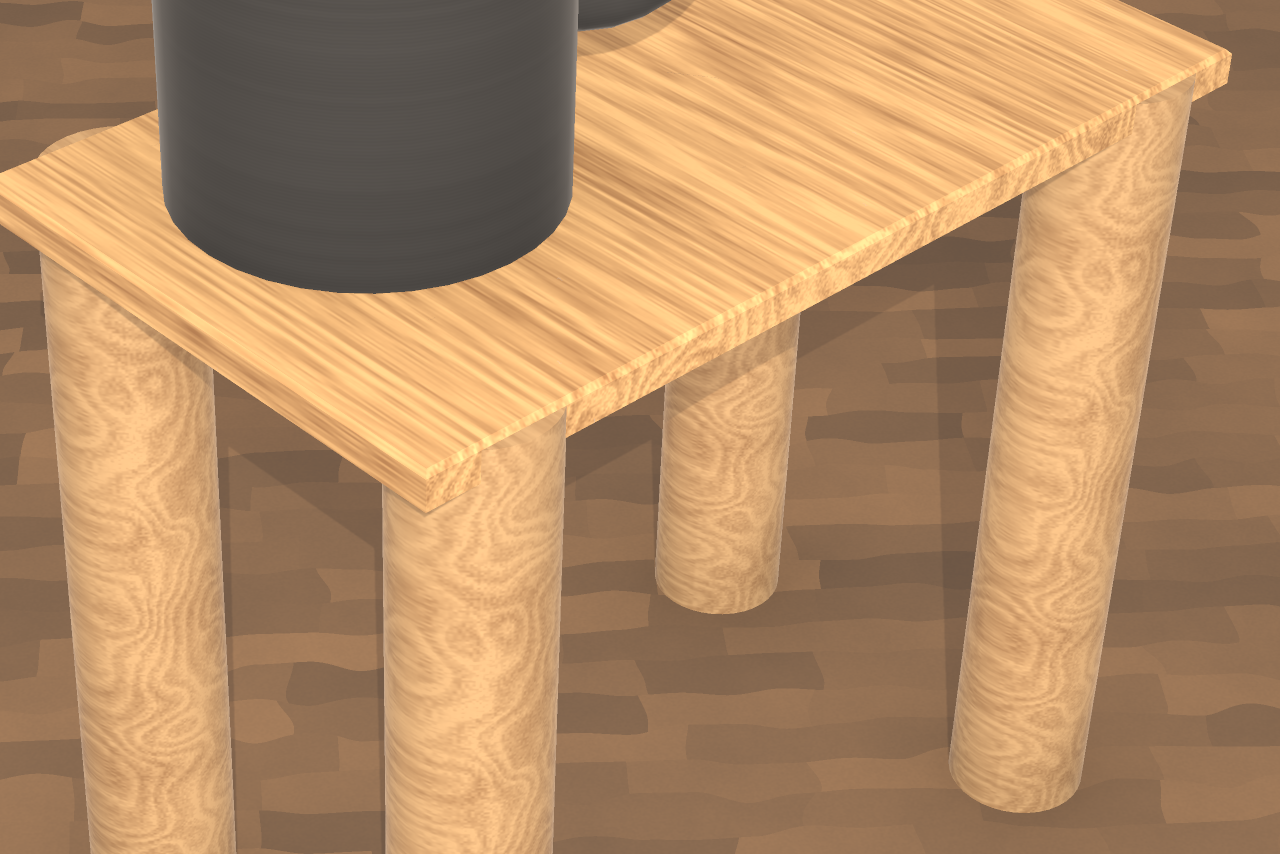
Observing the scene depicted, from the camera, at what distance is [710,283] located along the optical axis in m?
0.491

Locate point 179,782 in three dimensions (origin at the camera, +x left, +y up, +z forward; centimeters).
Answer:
(8.5, -6.6, 57.7)

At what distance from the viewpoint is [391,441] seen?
1.488 ft

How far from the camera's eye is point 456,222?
0.482 m

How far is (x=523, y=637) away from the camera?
47.8 cm

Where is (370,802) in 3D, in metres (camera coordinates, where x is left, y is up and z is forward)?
(0.055, -0.077, 0.638)

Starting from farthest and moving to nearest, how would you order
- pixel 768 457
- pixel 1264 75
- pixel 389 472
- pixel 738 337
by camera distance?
pixel 1264 75 → pixel 768 457 → pixel 738 337 → pixel 389 472

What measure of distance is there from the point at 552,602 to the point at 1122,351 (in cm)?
14.7

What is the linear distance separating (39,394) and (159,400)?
0.762 feet

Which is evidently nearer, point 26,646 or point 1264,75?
point 26,646

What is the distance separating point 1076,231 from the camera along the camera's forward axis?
562mm

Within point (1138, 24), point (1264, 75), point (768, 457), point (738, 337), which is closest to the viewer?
point (738, 337)

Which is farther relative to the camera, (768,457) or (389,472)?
(768,457)

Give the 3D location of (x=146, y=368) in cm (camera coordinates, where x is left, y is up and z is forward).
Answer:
(8.3, 1.0, 52.2)

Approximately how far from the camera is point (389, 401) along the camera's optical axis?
1.515ft

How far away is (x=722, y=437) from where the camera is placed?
0.664 meters

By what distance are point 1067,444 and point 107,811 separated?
0.193 meters

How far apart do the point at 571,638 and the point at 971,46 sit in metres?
0.185

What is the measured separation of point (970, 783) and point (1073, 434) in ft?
0.307

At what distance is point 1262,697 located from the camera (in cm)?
67.6

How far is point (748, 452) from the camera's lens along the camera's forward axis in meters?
0.667

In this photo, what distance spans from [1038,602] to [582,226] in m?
0.154
